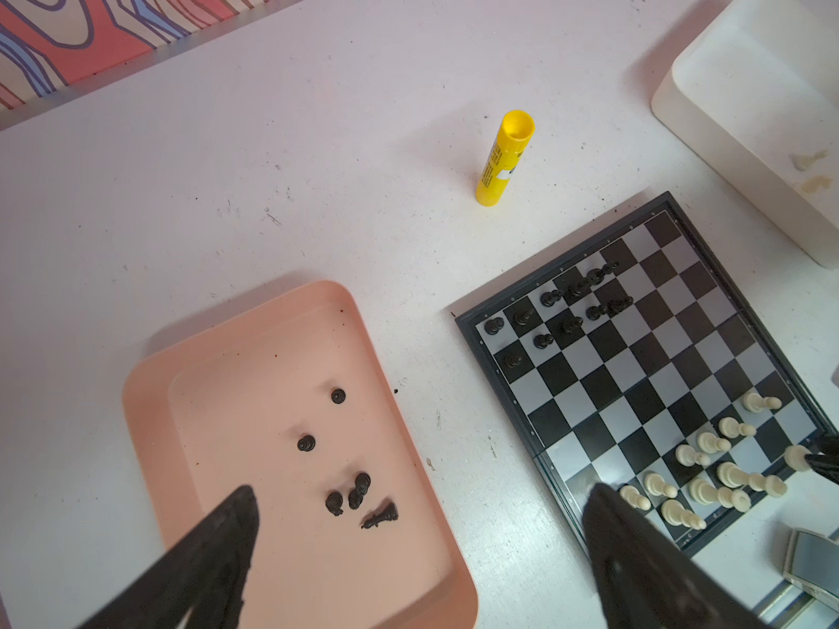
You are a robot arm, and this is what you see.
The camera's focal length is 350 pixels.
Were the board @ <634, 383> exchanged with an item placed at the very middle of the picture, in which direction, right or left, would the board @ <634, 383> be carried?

left

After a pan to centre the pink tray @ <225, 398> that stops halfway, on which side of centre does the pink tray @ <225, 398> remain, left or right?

left

